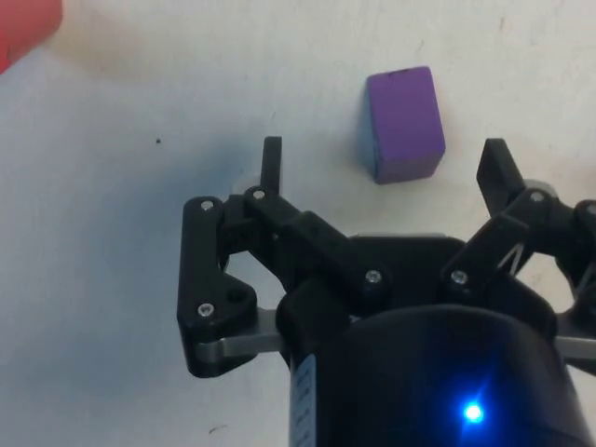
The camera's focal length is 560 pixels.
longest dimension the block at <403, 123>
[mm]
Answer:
About 55 mm
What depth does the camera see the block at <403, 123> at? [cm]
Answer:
About 25.2 cm
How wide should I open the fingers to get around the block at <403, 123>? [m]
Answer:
About 0.030 m
